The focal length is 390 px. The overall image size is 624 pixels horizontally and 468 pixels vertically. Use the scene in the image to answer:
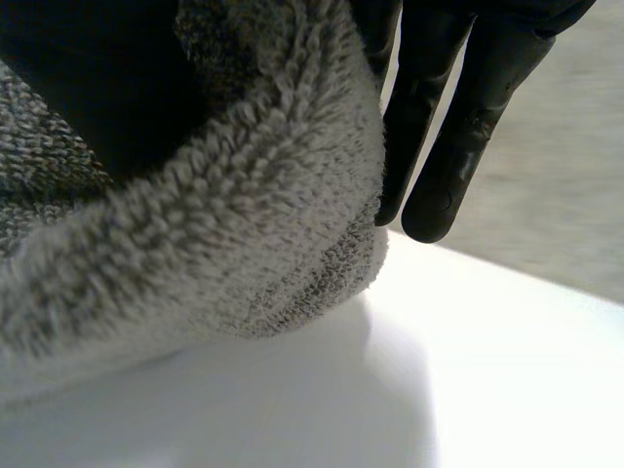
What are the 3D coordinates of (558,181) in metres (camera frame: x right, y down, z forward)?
(0.308, -0.060, 0.470)

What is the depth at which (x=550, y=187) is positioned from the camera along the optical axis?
47.4cm

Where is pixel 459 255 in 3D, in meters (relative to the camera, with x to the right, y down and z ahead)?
(0.193, 0.032, 0.490)

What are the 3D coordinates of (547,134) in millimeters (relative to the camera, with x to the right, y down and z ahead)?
(290, -117, 462)

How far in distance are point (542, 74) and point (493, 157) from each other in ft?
0.350

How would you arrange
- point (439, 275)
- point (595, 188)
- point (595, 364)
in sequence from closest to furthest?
point (595, 364) < point (439, 275) < point (595, 188)

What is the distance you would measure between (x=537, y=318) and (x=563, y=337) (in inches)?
1.25

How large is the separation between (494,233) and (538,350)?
25.3 cm

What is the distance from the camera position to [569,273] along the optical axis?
0.490 metres

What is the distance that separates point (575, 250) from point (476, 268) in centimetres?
14.5

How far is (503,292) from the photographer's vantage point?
0.385 metres

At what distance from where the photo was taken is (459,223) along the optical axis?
512 mm

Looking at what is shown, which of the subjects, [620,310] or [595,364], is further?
[620,310]

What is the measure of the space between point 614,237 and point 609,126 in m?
0.134

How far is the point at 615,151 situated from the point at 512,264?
0.176 meters

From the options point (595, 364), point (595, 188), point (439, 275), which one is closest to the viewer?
point (595, 364)

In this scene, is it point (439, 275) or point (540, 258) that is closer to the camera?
point (439, 275)

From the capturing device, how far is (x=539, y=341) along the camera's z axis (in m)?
0.292

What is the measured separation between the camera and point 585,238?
47.6 cm

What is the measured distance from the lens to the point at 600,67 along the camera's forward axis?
434mm

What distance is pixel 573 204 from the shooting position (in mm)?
471

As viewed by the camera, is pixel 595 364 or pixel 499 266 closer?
pixel 595 364

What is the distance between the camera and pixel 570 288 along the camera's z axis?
49.1 centimetres
